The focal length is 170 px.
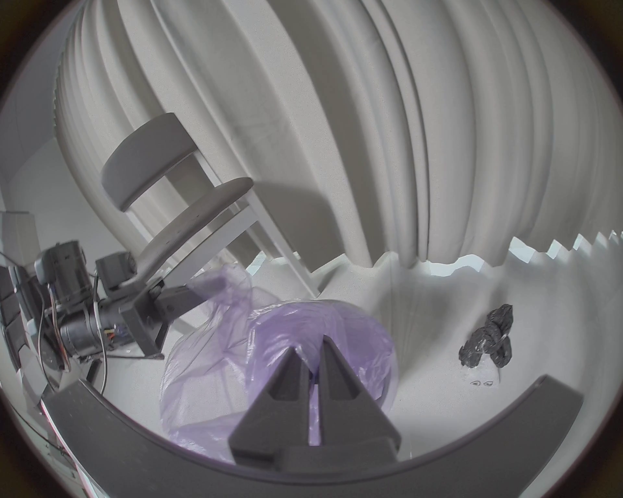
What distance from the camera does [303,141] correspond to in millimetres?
380

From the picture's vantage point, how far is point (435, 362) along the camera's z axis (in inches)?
11.66

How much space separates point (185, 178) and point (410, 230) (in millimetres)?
829

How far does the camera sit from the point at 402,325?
1.310ft

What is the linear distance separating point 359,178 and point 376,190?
0.08m

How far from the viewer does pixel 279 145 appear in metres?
0.38

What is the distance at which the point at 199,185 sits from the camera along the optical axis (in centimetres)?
59.4

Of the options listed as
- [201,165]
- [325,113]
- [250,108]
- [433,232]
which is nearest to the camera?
[325,113]

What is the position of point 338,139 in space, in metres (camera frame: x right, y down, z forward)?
(0.054, -0.227, 0.304)

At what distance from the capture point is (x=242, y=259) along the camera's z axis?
826 mm

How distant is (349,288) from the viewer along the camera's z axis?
56.0cm

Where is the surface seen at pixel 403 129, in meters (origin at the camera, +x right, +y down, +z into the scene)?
(0.170, -0.224, 0.246)

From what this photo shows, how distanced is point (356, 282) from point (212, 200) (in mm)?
492

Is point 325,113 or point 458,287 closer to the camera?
point 325,113

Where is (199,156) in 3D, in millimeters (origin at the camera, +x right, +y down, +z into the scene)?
(-430, -356, 514)

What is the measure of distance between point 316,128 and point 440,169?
27.4cm

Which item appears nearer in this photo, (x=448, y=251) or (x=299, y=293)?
(x=448, y=251)

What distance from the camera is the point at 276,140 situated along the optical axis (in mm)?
373

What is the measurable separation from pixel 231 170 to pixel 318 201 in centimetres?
31.4

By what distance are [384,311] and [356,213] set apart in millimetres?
292

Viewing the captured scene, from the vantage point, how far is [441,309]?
37.8 centimetres

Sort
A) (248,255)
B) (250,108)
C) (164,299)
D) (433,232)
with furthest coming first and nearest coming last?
(248,255)
(433,232)
(250,108)
(164,299)

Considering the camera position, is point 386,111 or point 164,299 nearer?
point 164,299
